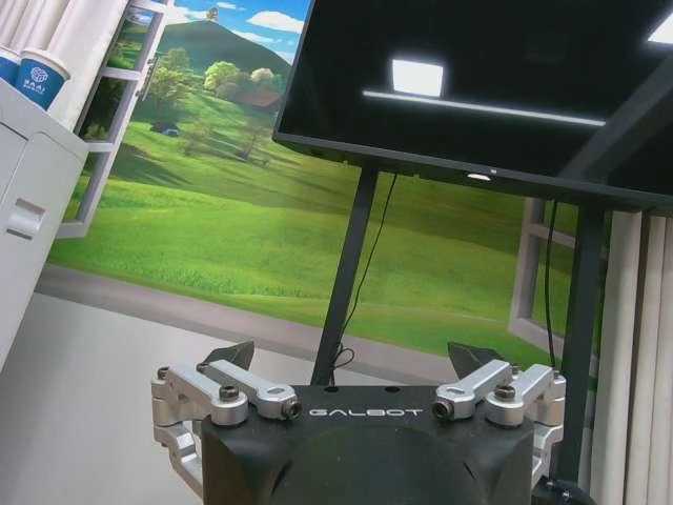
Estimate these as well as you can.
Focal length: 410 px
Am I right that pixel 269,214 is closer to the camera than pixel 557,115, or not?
no
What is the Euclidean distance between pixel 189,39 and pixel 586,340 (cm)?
135.3 centimetres
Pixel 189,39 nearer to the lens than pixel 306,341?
no
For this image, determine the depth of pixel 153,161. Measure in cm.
117.9 centimetres
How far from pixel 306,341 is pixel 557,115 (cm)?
75.4 centimetres
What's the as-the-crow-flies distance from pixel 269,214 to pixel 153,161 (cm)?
38.6 centimetres
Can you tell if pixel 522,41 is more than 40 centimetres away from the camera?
yes
